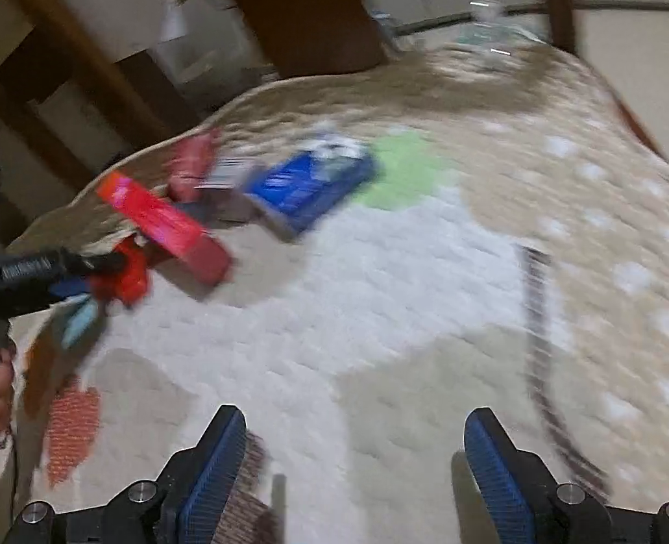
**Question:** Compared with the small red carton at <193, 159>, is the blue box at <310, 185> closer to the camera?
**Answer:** yes

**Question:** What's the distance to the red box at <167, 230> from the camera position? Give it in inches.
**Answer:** That's 8.9in.

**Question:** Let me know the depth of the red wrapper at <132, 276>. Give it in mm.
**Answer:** It's roughly 284mm from the lens.

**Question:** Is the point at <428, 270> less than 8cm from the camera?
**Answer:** no

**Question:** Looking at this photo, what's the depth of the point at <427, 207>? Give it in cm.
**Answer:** I'd say 21.5cm.

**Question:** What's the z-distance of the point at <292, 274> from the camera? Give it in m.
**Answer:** The camera is 0.227m from the point at <292, 274>.

